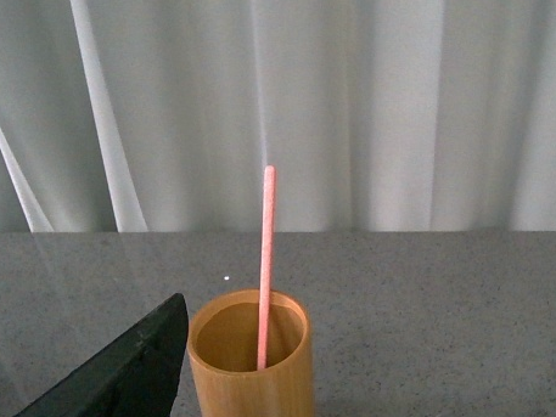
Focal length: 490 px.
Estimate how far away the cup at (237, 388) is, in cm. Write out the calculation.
Real size ≈ 7.5 cm
Opposite edges: (196, 390), (312, 385)
Size in pixels = √((312 - 196)² + (390 - 385)²) = 116 px
Distance from the camera = focal length · real size / size in pixels = 490 · 7.5 / 116 = 31.7 cm
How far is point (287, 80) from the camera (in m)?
0.551
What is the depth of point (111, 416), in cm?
7.4
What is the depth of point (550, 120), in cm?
57.7
